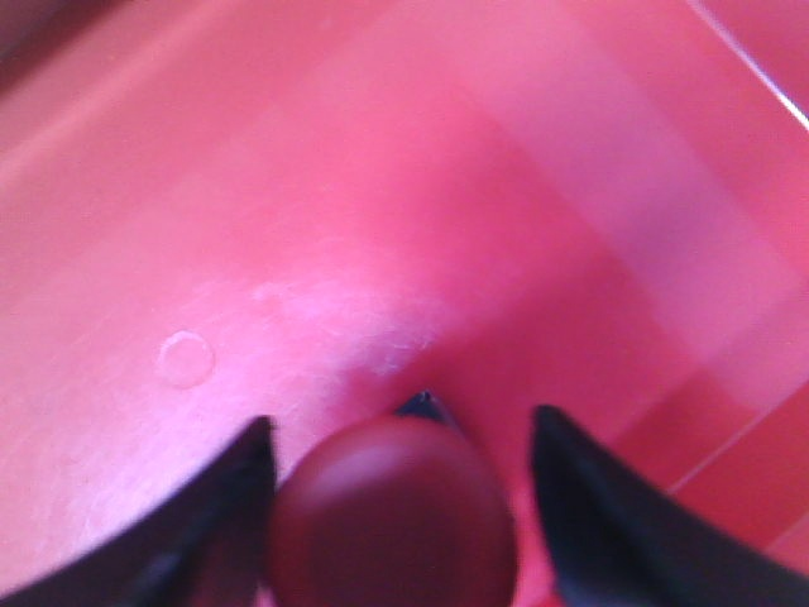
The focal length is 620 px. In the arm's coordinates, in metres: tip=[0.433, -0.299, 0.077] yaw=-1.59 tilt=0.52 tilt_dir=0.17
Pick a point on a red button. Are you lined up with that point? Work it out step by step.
Red button: at (391, 519)
Spot straight below the gripper: (416, 459)
Gap right in the picture ~ -0.001 m
Gap up in the picture ~ -0.006 m
Picture right, in the arm's axes = (cos(yaw), sin(yaw)) = (cos(-1.59), sin(-1.59)) = (-0.019, -1.000)
Picture up, in the arm's axes = (-sin(yaw), cos(yaw)) = (1.000, -0.019)
Move = gap right * picture right + gap up * picture up = -0.001 * (-0.019, -1.000) + (-0.006) * (1.000, -0.019) = (-0.006, 0.001) m
New position = tip + move = (0.433, -0.299) + (-0.006, 0.001) = (0.427, -0.298) m
Length of the move = sqrt((-0.006)**2 + 0.001**2) = 0.006 m
Lined up (within 0.02 m)? 0.006 < 0.02, so yes
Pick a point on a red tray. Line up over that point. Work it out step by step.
Red tray: at (381, 191)
Spot straight below the gripper: (416, 459)
Gap right in the picture ~ -0.013 m
Gap up in the picture ~ 0.068 m
Picture right, in the arm's axes = (cos(yaw), sin(yaw)) = (cos(-1.59), sin(-1.59)) = (-0.019, -1.000)
Picture up, in the arm's axes = (-sin(yaw), cos(yaw)) = (1.000, -0.019)
Move = gap right * picture right + gap up * picture up = -0.013 * (-0.019, -1.000) + 0.068 * (1.000, -0.019) = (0.068, 0.012) m
New position = tip + move = (0.433, -0.299) + (0.068, 0.012) = (0.501, -0.287) m
Length of the move = sqrt(0.068**2 + 0.012**2) = 0.069 m
Already lined up (within 0.02 m)? 0.069 >= 0.02, so no
